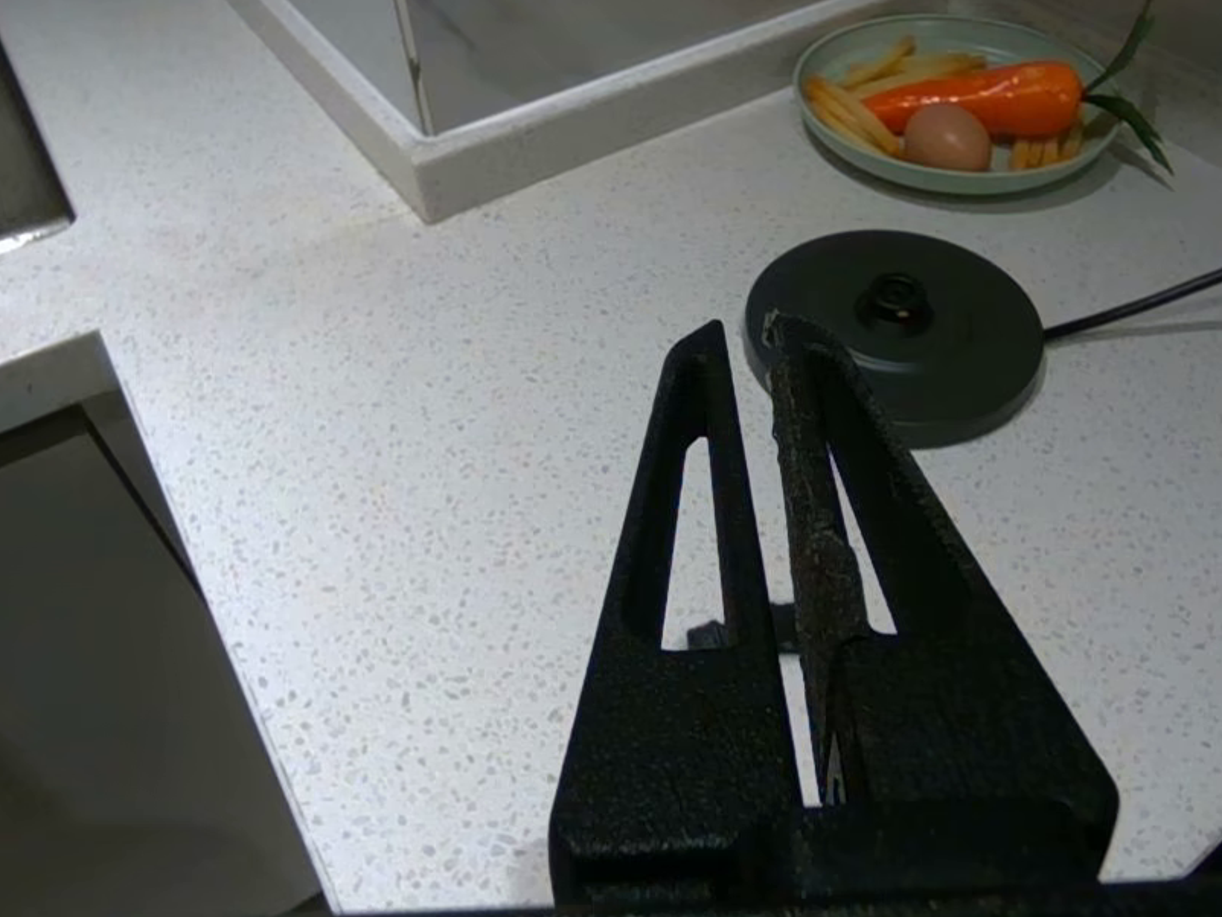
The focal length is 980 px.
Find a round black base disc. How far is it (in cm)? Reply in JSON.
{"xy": [933, 319], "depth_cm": 46.0}
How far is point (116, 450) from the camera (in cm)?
56.0
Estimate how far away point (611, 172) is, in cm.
58.7
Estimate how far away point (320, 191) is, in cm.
57.7
